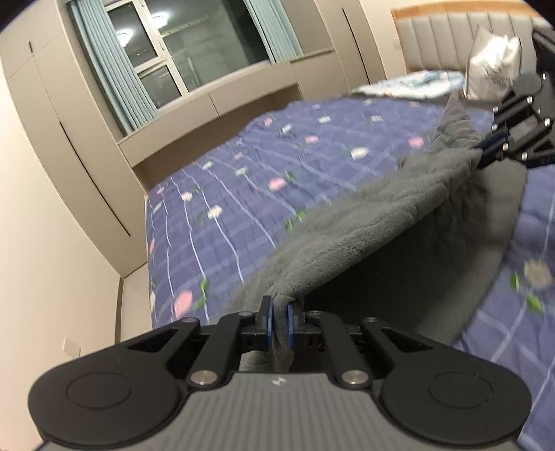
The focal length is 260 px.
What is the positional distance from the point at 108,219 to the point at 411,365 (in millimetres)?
1903

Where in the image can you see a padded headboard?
[451, 38]

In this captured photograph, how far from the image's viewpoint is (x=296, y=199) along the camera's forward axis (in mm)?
525

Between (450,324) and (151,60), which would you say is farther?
(151,60)

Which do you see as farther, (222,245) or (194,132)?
(194,132)

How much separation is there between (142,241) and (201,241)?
4.671ft

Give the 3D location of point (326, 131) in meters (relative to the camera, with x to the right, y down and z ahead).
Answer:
(0.157, -0.370, 0.808)

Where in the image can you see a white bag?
(493, 73)

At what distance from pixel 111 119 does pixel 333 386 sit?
2178mm

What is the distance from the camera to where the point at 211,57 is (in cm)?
197.1

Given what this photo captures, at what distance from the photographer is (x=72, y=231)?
1.26 m

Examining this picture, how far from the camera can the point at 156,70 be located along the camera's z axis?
5.674ft

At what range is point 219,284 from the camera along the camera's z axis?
39.9 centimetres

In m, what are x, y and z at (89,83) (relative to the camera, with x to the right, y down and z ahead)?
(-1.364, -1.127, 1.196)

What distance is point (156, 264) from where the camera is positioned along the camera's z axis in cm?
57.0

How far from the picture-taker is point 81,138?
3.933 feet

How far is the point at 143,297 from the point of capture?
4.771ft

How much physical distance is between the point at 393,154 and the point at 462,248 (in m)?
0.34

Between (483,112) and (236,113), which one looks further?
(236,113)
